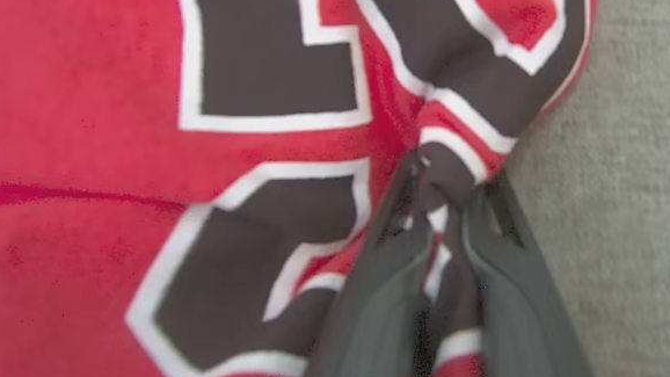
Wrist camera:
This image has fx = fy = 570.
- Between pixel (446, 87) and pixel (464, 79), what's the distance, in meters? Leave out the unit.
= 0.003
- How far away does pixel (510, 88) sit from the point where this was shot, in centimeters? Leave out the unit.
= 8.8
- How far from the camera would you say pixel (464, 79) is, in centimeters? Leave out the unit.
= 9.0
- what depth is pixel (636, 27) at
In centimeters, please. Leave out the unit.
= 10.0
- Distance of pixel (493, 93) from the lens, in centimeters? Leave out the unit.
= 8.8
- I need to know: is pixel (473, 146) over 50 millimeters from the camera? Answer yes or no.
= Yes.
